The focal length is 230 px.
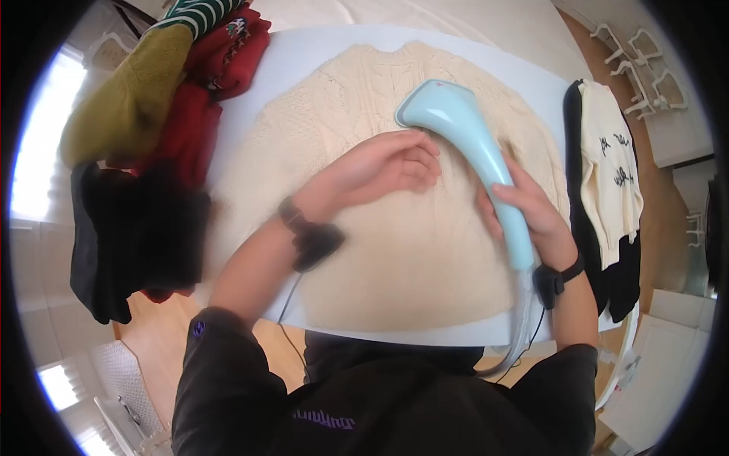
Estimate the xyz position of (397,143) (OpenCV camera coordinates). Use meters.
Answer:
(0.036, -0.106, 0.258)

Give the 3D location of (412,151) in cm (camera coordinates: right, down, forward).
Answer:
(6.4, -11.5, 30.8)

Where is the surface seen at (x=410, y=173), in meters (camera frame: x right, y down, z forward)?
(0.061, -0.083, 0.313)

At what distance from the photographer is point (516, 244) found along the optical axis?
0.26 meters

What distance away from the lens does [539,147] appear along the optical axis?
0.30m

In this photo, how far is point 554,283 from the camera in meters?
0.25

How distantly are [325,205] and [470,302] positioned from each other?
0.25 m

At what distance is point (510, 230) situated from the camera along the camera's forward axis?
0.26 metres

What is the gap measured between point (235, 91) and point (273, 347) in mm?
1121

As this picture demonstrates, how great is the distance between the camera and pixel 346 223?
32.3 centimetres

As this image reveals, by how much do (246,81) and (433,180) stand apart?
37.9cm

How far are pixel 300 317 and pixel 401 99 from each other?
1.237 feet

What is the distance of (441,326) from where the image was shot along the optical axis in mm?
322

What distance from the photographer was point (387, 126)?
1.071 ft

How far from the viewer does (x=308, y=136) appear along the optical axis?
0.32 metres

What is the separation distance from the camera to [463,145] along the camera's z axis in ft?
0.87
